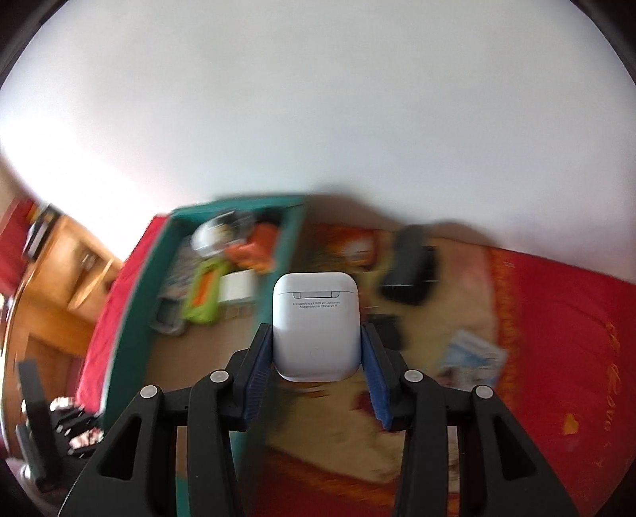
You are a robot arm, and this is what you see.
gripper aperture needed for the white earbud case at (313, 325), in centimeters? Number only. 4
